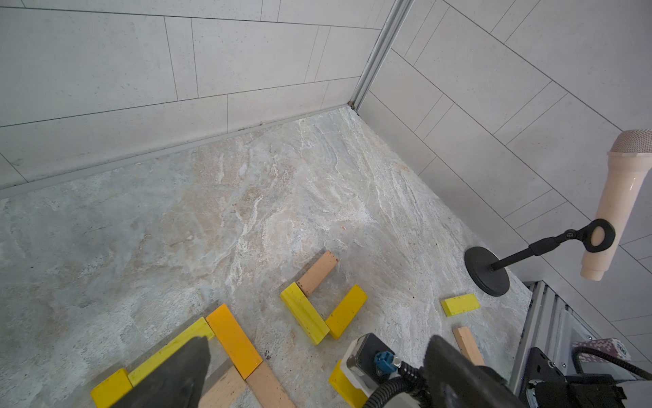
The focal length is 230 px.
Q: How much farther forward along the tool axis is the yellow bar @ (241, 350) than the fingertips in millimetres? A rough figure will do. Digits only.
A: 127
Q: Which way to the yellow bar @ (241, 350) from the tool tip, left or right?
A: left
